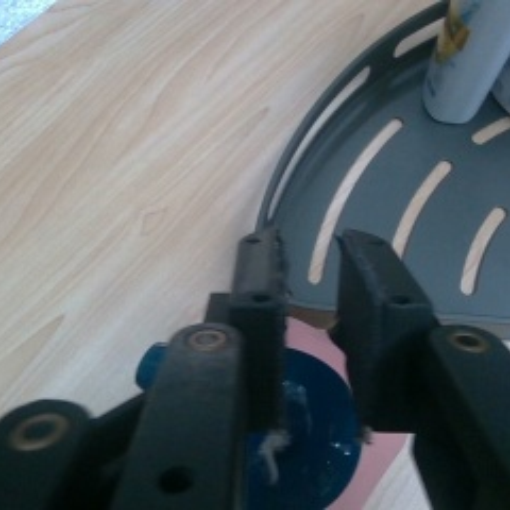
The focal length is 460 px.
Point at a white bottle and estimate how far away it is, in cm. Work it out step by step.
Position in the image: (468, 52)
Endpoints: (440, 34), (499, 67)
Apparent span = √((499 - 440)² + (67 - 34)²) = 68 px
Physical span ≈ 3.5 cm
Depth = focal length × physical span / apparent span = 460 × 3.5 / 68 = 23.7 cm
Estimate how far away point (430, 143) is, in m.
0.28
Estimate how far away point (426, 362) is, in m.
0.07
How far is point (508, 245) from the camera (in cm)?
25.1
